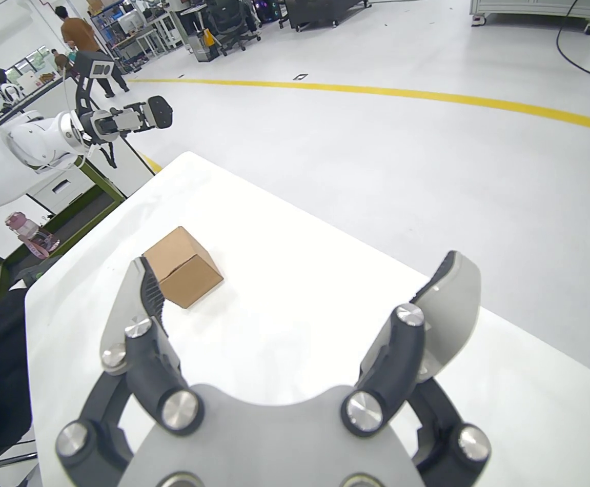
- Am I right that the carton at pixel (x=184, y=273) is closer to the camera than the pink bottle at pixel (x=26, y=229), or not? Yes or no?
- yes
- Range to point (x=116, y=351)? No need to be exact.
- 3 inches from the camera.
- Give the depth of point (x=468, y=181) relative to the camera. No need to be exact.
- 43 inches from the camera.
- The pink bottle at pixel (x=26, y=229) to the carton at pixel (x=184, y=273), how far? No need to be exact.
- It's about 39 inches.
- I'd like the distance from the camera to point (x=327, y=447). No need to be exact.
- The camera is 2 inches from point (x=327, y=447).
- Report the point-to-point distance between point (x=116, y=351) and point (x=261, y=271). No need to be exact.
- Around 13 inches.
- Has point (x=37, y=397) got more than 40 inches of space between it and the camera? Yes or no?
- no
